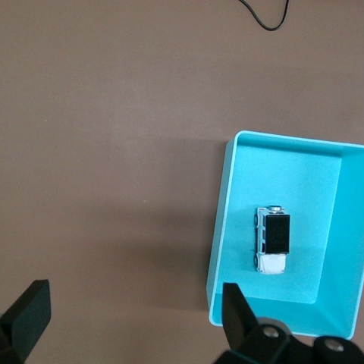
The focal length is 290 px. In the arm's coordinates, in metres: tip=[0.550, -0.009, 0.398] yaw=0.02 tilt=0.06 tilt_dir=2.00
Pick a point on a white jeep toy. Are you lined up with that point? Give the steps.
White jeep toy: pixel (273, 239)
Where the gripper would land: (155, 201)
Offset right in the image ≈ 0.207 m
Offset up in the image ≈ -0.063 m
Image right, in the arm's axes = (cos(yaw), sin(yaw)) = (cos(0.02), sin(0.02)) = (1.000, 0.020)
Image up, in the arm's axes = (-sin(yaw), cos(yaw)) = (-0.020, 1.000)
Move = offset right · image right + offset up · image up = 0.207 · (1.000, 0.020) + (-0.063) · (-0.020, 1.000) = (0.208, -0.059) m
Goal = tip + move = (0.550, -0.009) + (0.208, -0.059) = (0.758, -0.068) m
Length of the move = √(0.208² + (-0.059)²) = 0.216 m
Lined up (within 0.02 m)? 0.216 ≥ 0.02, so no
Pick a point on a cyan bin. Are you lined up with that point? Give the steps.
Cyan bin: pixel (219, 227)
Where the gripper would land: (155, 201)
Offset right in the image ≈ 0.110 m
Offset up in the image ≈ -0.039 m
Image right, in the arm's axes = (cos(yaw), sin(yaw)) = (cos(0.02), sin(0.02)) = (1.000, 0.020)
Image up, in the arm's axes = (-sin(yaw), cos(yaw)) = (-0.020, 1.000)
Move = offset right · image right + offset up · image up = 0.110 · (1.000, 0.020) + (-0.039) · (-0.020, 1.000) = (0.111, -0.037) m
Goal = tip + move = (0.550, -0.009) + (0.111, -0.037) = (0.661, -0.046) m
Length of the move = √(0.111² + (-0.037)²) = 0.117 m
Lined up (within 0.02 m)? 0.117 ≥ 0.02, so no
